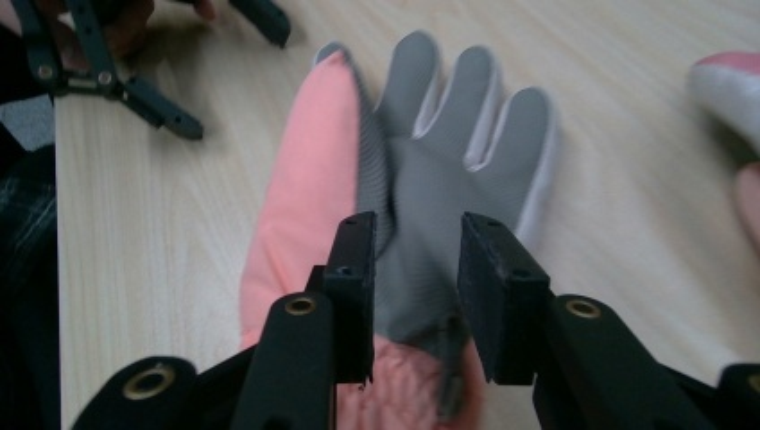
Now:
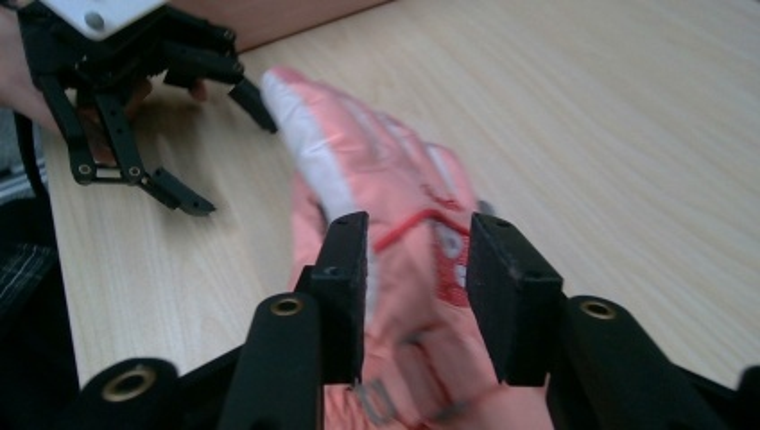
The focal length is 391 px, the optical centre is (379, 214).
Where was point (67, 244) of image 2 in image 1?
[64, 173]
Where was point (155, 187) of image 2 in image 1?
[134, 100]
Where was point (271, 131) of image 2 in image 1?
[281, 47]
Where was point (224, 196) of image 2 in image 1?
[223, 117]
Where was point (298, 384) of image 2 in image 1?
on the gripper
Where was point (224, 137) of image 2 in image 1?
[230, 55]
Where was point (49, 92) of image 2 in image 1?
moved
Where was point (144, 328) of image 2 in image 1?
[128, 258]
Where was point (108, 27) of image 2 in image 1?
out of view
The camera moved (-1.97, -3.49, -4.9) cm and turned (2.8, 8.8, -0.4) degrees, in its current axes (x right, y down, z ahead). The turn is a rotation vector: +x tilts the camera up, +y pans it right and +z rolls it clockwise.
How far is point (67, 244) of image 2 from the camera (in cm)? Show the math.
In image 1: (64, 173)
Lens distortion: small
Corrected for the turn = (64, 173) rotated by (-2.8, -8.8, 0.4) degrees = (-48, 185)
Disparity in x = -48 - 67 = -115 px
Pixels from centre = -48 - 379 = -427 px
Depth = (focal length * move right - pixels from centre * move ahead) / disparity = (391 * (-1.97) - (-427) * (-4.9)) / (-115) = (-770.27 - 2092.3) / (-115) = -2862.57 / (-115) = 24.9 cm
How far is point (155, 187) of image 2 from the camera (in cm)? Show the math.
In image 1: (134, 100)
Lens distortion: small
Corrected for the turn = (134, 100) rotated by (-2.8, -8.8, 0.4) degrees = (46, 106)
Disparity in x = 46 - 155 = -109 px
Pixels from centre = 46 - 379 = -333 px
Depth = (focal length * move right - pixels from centre * move ahead) / disparity = (391 * (-1.97) - (-333) * (-4.9)) / (-109) = (-770.27 - 1631.7) / (-109) = -2401.97 / (-109) = 22.0 cm
